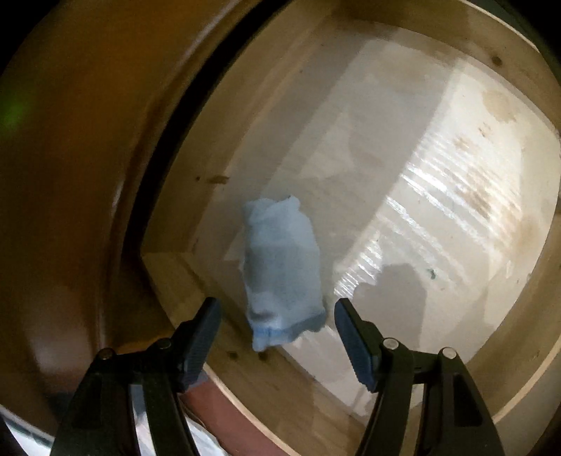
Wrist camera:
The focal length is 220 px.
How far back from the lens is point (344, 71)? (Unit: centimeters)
9.8 cm or so.
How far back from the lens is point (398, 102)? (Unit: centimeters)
8.4 cm or so.
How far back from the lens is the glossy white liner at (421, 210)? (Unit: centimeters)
8.1 cm or so.
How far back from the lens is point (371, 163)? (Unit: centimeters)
9.5 cm or so.
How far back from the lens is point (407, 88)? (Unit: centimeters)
8.0 cm or so.
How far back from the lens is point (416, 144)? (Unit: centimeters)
8.2 cm or so.
